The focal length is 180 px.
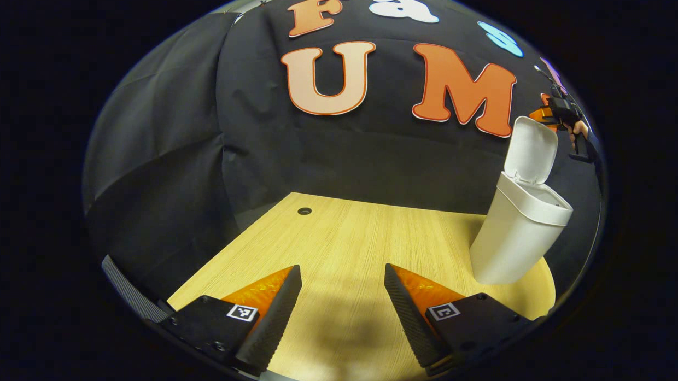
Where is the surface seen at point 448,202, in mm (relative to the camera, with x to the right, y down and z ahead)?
(389, 48, 537)

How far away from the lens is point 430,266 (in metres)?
0.359

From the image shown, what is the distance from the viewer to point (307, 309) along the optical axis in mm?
261

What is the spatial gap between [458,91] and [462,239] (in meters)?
0.517

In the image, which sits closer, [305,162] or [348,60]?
[348,60]

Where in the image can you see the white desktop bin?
(518,232)

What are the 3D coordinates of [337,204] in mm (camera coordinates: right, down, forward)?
(-5, 60, 644)

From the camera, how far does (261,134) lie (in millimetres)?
543

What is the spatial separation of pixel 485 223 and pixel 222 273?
698 millimetres

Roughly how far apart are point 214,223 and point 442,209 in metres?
0.846

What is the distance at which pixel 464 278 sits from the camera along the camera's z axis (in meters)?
0.297

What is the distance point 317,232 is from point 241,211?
13.76 inches

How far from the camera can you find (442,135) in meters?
0.427

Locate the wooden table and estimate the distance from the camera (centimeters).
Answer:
(343, 238), 47.3 centimeters

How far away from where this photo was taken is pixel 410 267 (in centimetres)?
36.4

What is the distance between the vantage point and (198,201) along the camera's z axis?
449mm

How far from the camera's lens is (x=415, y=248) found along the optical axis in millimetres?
427

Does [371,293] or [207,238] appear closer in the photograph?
[371,293]
